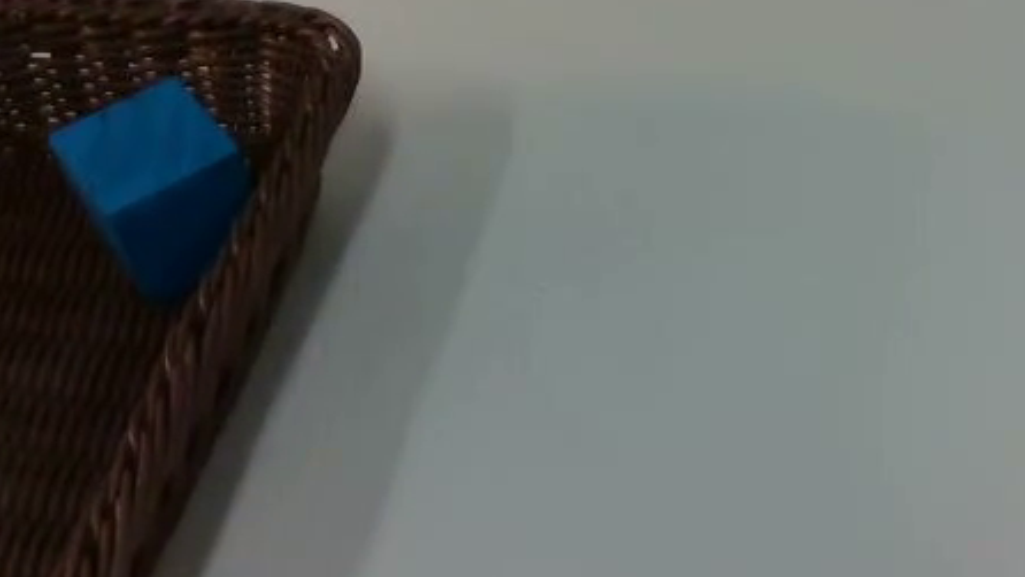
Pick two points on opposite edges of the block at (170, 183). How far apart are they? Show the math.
True size ≈ 5.3 cm
Opposite edges: (100, 226), (238, 143)
Apparent size = √((238 − 100)² + (226 − 143)²) = 161 px
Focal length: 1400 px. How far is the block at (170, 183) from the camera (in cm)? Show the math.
Depth = focal length × true size / apparent size = 1400 × 5.3 / 161 = 46.1 cm
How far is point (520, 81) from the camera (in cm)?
60.7
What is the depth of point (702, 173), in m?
0.56
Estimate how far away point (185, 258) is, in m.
0.51
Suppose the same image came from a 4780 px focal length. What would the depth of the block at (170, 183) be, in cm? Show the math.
Depth = focal length × true size / apparent size = 4780 × 5.3 / 161 = 157.4 cm
